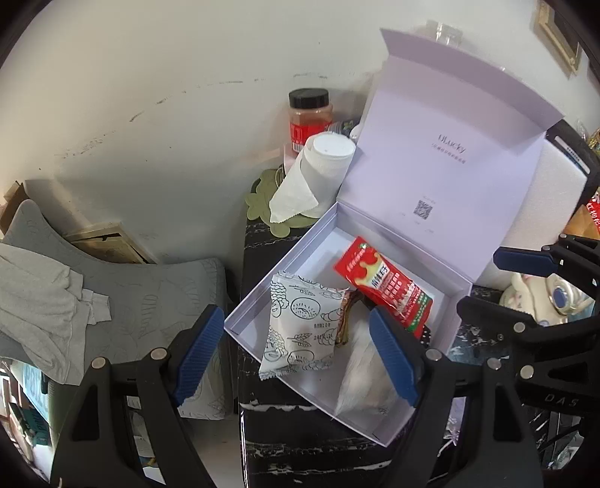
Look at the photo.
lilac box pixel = (285, 259)
